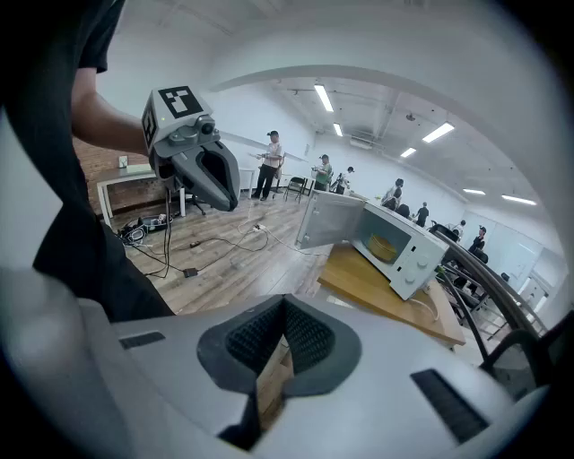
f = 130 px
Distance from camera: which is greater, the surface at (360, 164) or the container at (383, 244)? The surface at (360, 164).
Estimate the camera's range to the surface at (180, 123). 0.130 m.
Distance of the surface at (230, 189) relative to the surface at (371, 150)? 6.634 m.
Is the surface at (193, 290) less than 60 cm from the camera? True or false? False.
